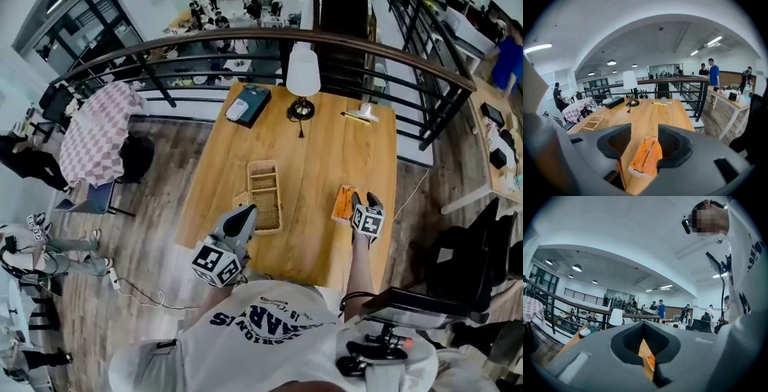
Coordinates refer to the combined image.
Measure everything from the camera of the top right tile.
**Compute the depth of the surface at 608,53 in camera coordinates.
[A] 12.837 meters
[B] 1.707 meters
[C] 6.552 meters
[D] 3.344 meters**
D

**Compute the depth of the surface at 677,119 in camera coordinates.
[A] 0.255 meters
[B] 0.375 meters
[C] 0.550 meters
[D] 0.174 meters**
B

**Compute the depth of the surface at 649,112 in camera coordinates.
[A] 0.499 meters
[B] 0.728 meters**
A

